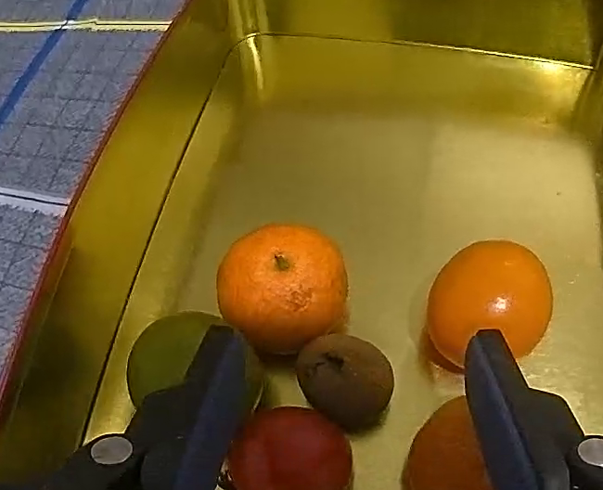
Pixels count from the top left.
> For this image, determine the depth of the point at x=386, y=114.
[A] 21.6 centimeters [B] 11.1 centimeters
A
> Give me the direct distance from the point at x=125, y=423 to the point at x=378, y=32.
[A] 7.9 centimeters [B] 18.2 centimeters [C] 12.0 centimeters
B
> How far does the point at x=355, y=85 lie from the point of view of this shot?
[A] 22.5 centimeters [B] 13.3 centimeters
A
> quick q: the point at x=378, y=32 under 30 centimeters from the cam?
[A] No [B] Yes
B
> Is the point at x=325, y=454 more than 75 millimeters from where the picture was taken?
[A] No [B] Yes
B
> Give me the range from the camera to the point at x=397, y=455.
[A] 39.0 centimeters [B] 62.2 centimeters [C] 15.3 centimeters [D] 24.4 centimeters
C
